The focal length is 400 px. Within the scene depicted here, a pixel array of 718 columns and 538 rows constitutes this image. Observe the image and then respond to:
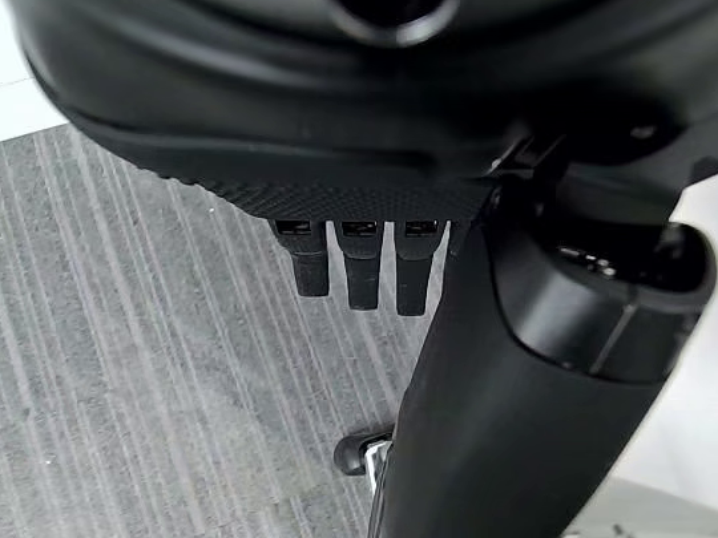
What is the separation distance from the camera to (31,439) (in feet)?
1.791

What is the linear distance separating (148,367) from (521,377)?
0.608 m

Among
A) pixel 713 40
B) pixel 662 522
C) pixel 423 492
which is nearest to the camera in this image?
pixel 713 40

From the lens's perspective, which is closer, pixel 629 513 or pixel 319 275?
pixel 629 513

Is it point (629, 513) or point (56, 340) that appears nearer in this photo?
point (629, 513)

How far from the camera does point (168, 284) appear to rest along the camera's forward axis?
59.1cm

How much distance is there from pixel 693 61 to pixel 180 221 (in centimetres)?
63.9

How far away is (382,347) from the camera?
0.591 meters

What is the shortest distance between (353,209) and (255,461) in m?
0.553

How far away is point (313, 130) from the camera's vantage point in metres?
0.057

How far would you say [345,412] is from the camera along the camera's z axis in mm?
567

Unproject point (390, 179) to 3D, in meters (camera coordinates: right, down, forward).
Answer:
(0.005, -0.014, 0.064)

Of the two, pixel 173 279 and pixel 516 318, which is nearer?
pixel 516 318

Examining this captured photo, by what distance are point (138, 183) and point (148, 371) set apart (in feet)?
0.871

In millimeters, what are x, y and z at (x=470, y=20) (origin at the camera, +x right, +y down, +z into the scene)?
(13, -28, 47)

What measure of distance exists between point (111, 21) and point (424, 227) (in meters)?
0.080

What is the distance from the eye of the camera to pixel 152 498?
536mm

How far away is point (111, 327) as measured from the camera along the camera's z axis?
576mm

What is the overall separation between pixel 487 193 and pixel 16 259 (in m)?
0.707

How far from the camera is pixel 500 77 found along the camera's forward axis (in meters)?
0.050

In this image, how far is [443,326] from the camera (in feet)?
0.213

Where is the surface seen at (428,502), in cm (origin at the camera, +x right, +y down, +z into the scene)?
(1.3, 4.2, 6.9)

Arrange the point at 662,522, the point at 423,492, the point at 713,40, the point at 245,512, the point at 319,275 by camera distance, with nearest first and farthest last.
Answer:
the point at 713,40
the point at 423,492
the point at 662,522
the point at 319,275
the point at 245,512
